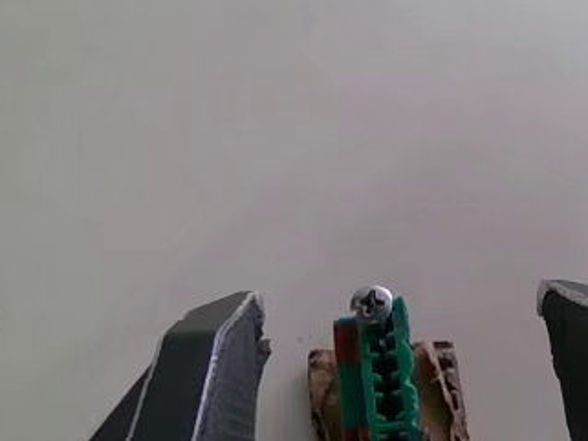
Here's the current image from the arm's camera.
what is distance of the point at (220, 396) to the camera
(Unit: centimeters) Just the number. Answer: 8.4
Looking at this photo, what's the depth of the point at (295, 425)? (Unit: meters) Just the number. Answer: 0.114
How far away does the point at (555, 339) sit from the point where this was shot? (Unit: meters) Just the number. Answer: 0.103
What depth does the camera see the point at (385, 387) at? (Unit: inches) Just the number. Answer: 4.0
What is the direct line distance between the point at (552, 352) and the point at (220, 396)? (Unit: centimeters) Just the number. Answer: 5.1
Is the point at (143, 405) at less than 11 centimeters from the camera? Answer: yep
